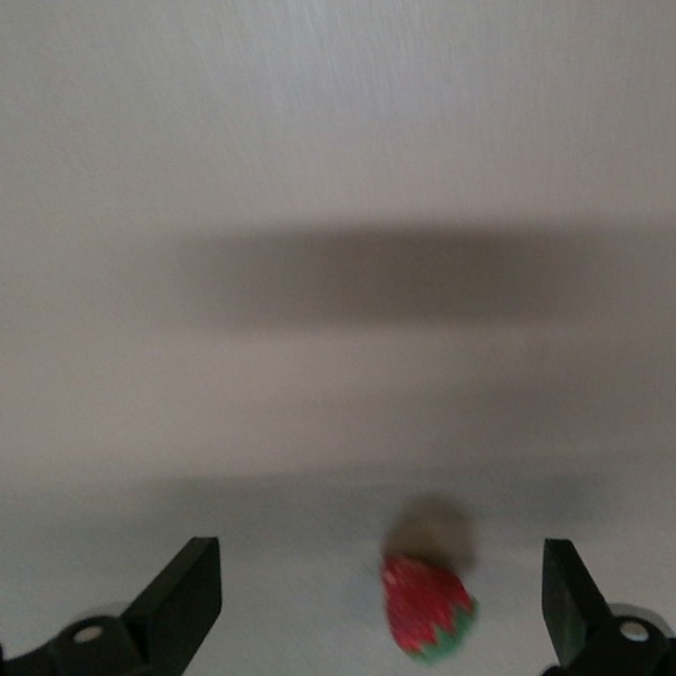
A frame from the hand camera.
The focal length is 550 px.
Operator here: in the gripper camera, should I jog up or down to aim at the small red strawberry?
=> down
Need the left-right offset of the small red strawberry wrt the fingertips. [centimeters]
=> right: 1.5 cm
Checking: how far is the small red strawberry from my camera right now? [centimeters]
=> 17.4 cm
